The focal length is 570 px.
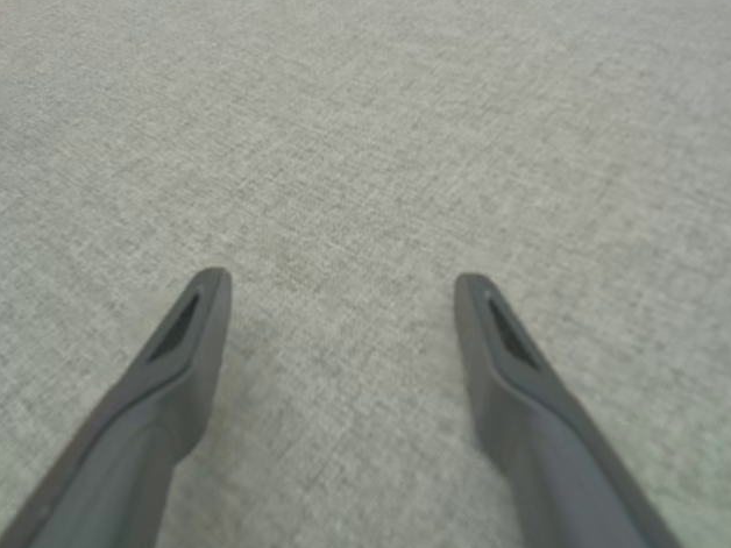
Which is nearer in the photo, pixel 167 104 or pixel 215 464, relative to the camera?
pixel 215 464

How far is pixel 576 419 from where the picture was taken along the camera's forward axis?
75mm

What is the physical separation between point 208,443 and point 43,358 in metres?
0.042

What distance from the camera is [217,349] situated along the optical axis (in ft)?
0.302

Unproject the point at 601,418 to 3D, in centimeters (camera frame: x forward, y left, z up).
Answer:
(9.1, -3.7, -2.3)

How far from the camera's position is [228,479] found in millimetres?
90

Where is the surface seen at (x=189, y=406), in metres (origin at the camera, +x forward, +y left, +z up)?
(0.081, 0.025, -0.019)

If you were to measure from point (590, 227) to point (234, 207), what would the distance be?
80 millimetres

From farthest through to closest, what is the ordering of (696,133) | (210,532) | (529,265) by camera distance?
(696,133)
(529,265)
(210,532)

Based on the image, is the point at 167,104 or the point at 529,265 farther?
the point at 167,104

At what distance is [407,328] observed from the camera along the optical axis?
106 mm

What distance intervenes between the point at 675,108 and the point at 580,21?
0.190ft

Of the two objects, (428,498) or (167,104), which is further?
(167,104)

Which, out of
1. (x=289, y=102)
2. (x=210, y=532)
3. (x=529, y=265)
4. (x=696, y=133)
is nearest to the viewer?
(x=210, y=532)

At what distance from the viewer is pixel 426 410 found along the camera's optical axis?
0.095m

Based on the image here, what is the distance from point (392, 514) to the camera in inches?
3.32

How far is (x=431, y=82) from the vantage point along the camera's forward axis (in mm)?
165

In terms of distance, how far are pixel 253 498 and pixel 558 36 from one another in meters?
0.162

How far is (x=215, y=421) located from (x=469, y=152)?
0.086 meters

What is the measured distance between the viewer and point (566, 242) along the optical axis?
11.7cm

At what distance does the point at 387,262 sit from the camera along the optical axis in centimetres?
11.8

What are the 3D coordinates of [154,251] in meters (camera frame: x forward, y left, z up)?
(0.128, 0.048, 0.005)

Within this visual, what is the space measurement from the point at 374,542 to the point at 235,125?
0.388 feet
